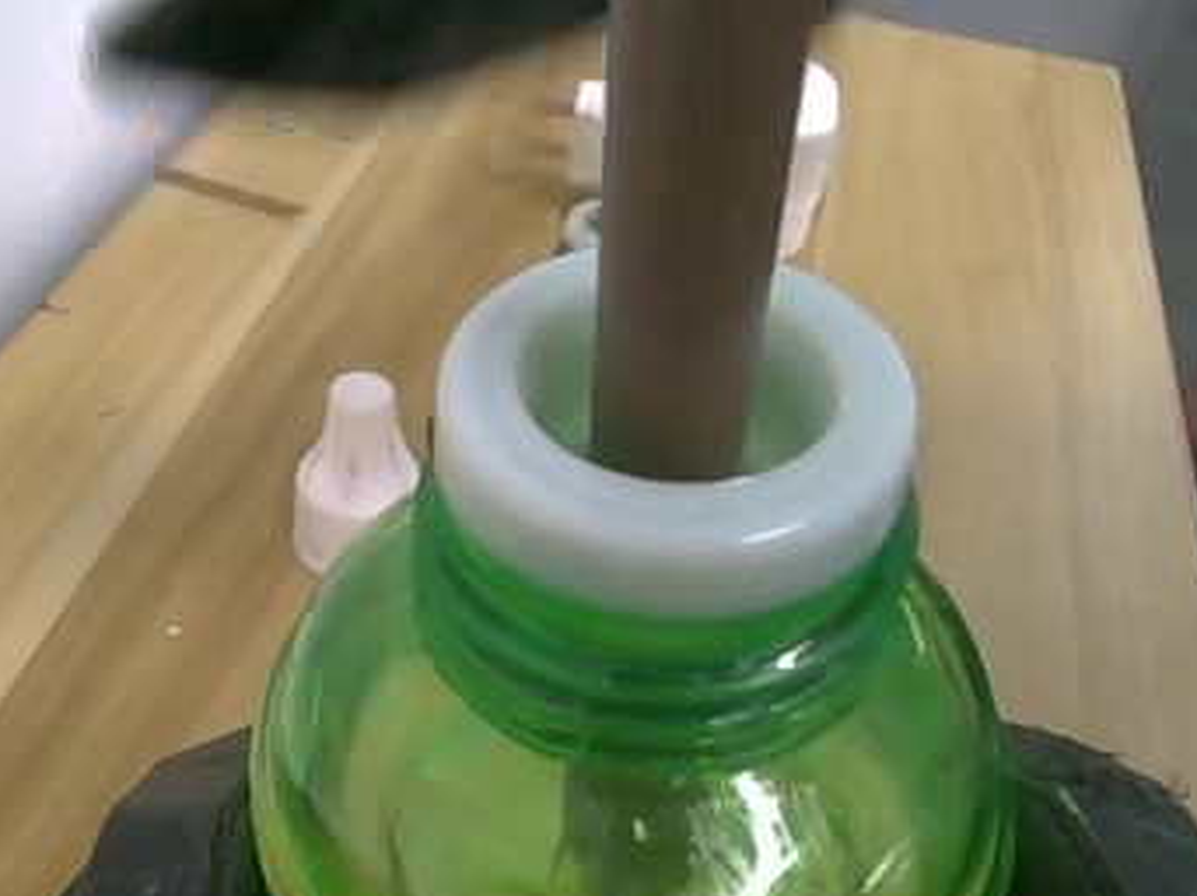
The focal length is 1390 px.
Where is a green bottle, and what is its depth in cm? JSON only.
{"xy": [635, 789], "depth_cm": 6.5}
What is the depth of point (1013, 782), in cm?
7.7
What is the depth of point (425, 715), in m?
0.069
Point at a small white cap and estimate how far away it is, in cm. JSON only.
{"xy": [362, 467], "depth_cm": 27.4}
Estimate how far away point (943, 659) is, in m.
0.072
